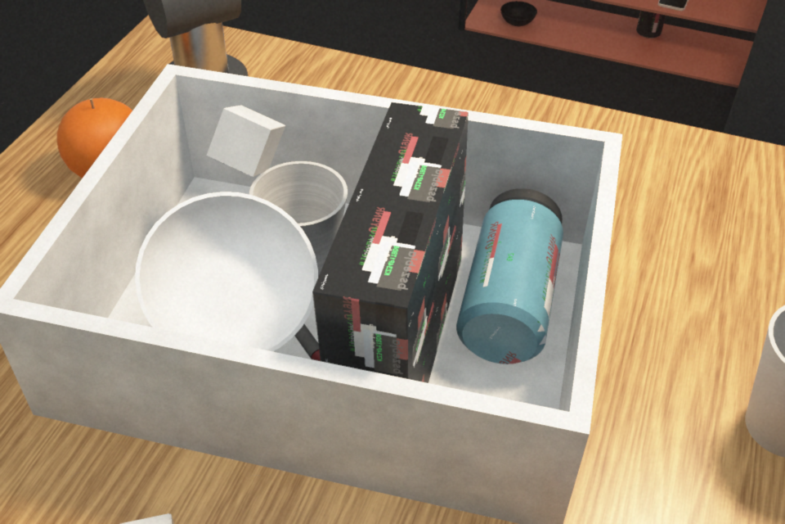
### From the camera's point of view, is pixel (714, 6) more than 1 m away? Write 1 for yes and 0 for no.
1

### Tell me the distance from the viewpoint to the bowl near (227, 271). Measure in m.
0.707

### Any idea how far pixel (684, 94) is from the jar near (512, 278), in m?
2.012

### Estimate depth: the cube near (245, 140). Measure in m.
0.740

